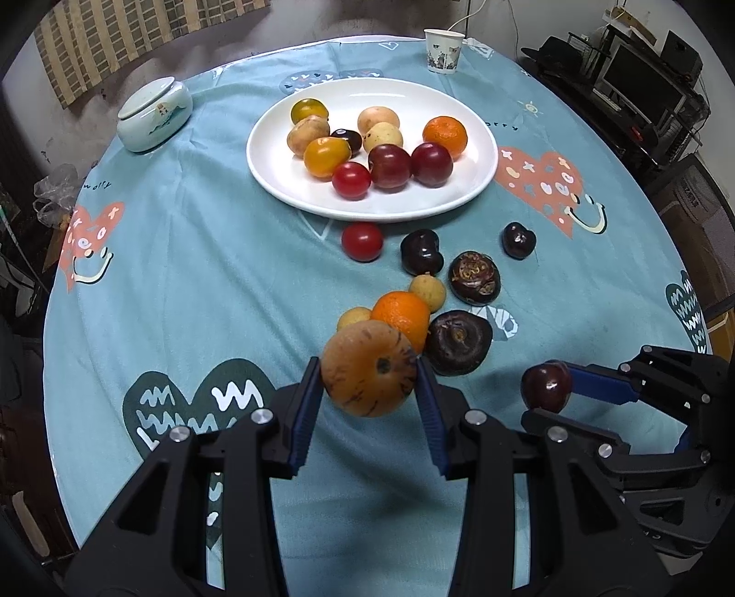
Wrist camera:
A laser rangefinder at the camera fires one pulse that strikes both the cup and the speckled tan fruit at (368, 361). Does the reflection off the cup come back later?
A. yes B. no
A
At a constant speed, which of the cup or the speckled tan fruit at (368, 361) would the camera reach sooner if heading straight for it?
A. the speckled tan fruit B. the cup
A
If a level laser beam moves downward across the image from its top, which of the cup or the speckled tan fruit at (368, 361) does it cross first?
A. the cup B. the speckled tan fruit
A
